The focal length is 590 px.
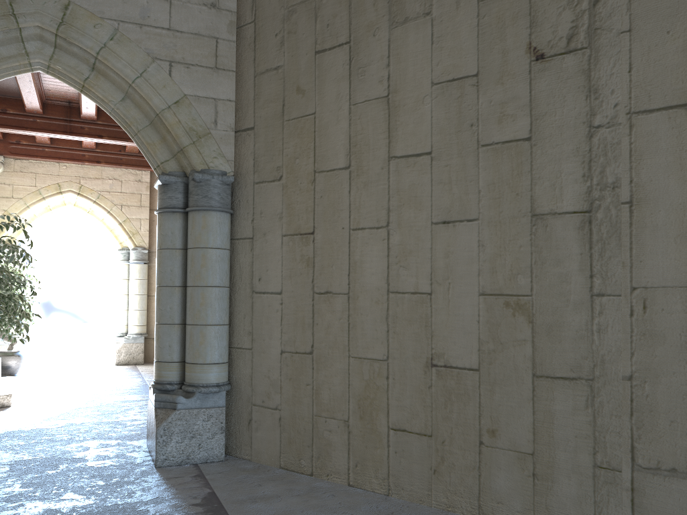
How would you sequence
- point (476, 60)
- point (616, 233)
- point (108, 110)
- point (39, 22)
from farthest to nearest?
1. point (108, 110)
2. point (39, 22)
3. point (476, 60)
4. point (616, 233)

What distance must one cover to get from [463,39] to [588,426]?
181cm

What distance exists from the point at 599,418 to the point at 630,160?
3.35 ft

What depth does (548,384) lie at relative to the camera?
2495 millimetres

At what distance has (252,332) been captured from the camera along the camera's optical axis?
3.63 meters

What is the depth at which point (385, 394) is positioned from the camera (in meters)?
3.01

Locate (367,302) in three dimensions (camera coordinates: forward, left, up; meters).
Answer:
(3.09, -0.13, -0.09)

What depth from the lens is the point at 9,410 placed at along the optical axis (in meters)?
5.14

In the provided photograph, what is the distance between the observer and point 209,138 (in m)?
3.62

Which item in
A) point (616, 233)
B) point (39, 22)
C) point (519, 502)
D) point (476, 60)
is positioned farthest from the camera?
point (39, 22)

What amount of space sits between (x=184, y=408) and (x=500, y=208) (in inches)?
83.7

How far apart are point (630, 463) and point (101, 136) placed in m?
6.91

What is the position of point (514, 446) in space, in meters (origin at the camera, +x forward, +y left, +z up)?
(2.58, -0.74, -0.70)

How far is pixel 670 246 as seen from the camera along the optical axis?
223cm

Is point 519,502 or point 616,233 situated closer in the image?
point 616,233

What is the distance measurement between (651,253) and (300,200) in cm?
186

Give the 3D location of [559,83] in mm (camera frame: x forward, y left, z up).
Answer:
(2505, -909, 850)

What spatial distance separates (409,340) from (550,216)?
2.92ft

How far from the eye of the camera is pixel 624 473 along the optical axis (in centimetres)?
230

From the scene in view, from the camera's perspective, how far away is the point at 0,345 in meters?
8.19

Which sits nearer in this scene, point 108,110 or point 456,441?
point 456,441

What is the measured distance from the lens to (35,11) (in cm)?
327

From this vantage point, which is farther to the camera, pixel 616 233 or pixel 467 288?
pixel 467 288
